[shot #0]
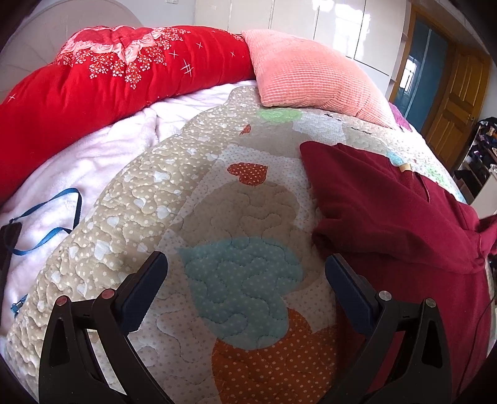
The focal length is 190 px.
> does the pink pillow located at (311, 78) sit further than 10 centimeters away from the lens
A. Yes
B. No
A
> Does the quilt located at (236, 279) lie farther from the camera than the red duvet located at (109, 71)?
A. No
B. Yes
A
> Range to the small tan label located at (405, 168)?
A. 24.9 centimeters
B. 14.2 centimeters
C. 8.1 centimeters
A
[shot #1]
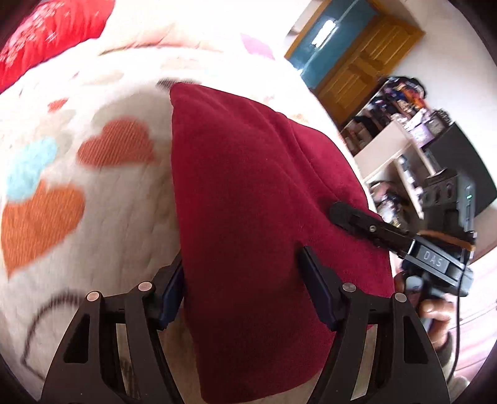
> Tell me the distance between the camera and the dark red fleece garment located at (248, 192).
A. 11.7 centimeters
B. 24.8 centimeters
A
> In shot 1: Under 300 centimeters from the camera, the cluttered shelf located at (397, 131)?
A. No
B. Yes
B
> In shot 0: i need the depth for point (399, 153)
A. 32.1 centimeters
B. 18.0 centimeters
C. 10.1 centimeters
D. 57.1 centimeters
A
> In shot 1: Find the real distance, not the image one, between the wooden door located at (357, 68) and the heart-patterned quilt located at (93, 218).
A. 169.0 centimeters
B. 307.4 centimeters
B
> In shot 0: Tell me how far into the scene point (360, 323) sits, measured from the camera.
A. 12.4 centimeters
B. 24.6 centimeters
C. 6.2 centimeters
C
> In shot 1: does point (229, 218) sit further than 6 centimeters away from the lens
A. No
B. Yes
B
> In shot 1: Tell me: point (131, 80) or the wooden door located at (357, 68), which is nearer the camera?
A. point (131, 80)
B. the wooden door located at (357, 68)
A
